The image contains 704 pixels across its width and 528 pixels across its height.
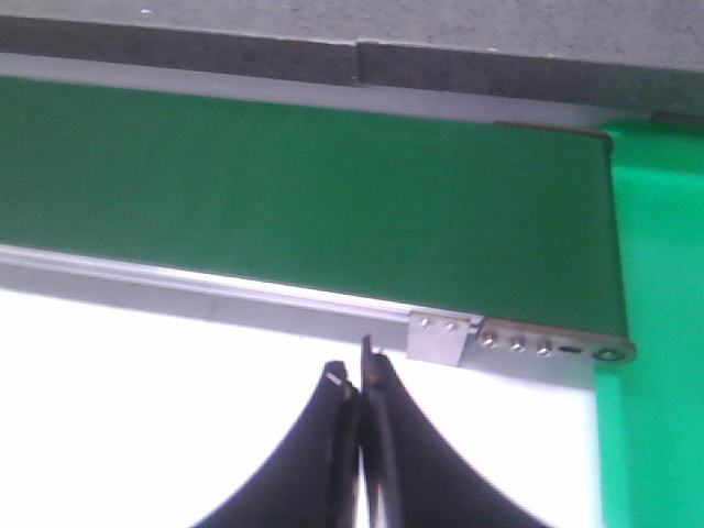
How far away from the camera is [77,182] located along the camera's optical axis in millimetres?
359

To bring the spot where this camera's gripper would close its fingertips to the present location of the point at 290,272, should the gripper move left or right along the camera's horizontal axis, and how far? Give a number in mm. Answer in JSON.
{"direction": "left", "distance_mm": 37}

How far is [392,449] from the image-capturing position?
3.08 inches

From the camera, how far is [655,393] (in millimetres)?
336

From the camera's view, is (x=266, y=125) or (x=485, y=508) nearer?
(x=485, y=508)

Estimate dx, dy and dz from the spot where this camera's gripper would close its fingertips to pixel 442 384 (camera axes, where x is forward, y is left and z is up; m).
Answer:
(0.230, -0.057, -0.053)

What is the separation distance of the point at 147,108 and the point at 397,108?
19.0cm

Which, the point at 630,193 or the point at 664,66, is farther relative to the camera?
the point at 630,193

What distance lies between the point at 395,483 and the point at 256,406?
0.290 meters

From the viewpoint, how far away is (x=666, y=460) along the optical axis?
31.4cm

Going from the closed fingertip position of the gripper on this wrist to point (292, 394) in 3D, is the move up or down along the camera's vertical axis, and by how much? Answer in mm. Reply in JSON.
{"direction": "down", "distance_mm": 60}

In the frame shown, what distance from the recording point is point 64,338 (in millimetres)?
372

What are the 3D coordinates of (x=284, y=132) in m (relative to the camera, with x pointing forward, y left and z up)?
(0.376, 0.044, 0.082)

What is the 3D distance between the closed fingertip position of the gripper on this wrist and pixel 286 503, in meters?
0.052

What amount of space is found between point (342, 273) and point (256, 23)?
0.215m

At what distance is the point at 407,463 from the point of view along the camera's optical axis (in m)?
0.074

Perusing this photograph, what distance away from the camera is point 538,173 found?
1.141 ft

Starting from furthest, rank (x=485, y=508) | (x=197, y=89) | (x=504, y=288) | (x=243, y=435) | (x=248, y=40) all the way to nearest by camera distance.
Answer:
(x=197, y=89) > (x=248, y=40) > (x=243, y=435) > (x=504, y=288) > (x=485, y=508)

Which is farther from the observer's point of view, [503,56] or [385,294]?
[503,56]

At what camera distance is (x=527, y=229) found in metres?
0.325

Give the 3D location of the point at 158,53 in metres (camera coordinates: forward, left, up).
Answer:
(0.429, 0.149, 0.155)

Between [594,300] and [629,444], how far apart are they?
0.307 feet

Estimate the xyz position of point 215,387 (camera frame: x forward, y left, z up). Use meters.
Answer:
(0.350, 0.086, -0.088)

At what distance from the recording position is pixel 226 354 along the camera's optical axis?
36.3 cm

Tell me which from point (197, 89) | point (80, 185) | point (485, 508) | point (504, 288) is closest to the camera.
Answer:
point (485, 508)

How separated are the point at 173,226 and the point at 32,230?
0.087 m

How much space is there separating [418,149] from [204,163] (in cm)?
14.4
